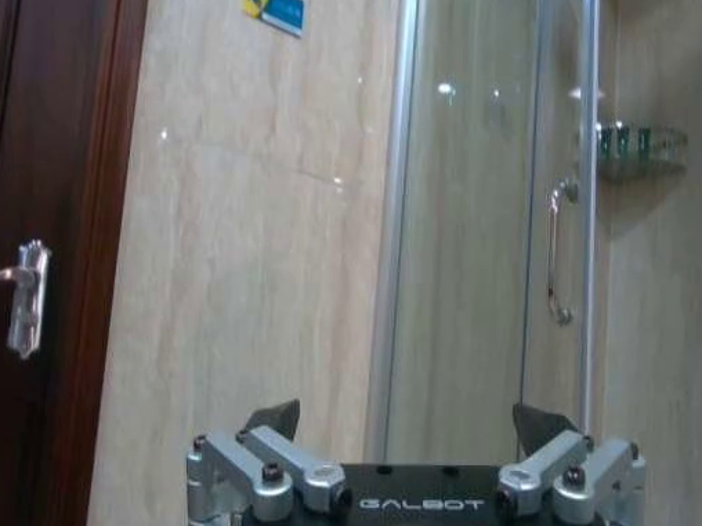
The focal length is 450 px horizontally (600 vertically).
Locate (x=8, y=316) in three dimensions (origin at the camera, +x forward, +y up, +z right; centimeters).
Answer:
(76.1, -6.5, -54.5)

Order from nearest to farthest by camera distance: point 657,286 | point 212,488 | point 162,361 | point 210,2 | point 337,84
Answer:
point 212,488 < point 162,361 < point 210,2 < point 337,84 < point 657,286

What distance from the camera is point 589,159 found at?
62.7 cm

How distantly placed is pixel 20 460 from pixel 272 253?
47.1 centimetres

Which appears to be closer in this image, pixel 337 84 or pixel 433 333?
pixel 433 333

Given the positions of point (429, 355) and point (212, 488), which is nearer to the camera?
point (212, 488)

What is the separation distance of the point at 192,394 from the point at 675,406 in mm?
1199

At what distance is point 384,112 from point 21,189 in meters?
0.669

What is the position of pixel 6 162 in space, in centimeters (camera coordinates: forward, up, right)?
(76.7, 12.2, -55.3)

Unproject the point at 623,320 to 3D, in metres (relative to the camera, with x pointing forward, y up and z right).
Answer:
(1.295, -0.131, 0.824)

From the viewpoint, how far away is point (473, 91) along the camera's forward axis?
0.851m

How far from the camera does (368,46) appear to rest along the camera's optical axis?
3.216 ft

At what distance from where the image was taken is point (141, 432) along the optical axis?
75.6 cm

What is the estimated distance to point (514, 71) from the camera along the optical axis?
74.3cm

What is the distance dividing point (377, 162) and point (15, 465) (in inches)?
29.67

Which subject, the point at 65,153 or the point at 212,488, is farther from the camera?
the point at 65,153

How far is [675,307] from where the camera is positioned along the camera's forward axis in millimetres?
1179

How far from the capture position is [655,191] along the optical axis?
1.269 meters

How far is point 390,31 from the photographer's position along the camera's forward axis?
39.68 inches

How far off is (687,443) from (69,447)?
1.363m

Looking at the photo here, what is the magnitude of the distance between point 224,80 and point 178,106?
3.55 inches

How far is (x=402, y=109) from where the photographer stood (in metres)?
0.991

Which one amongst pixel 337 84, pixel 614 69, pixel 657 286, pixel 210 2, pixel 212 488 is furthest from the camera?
pixel 614 69
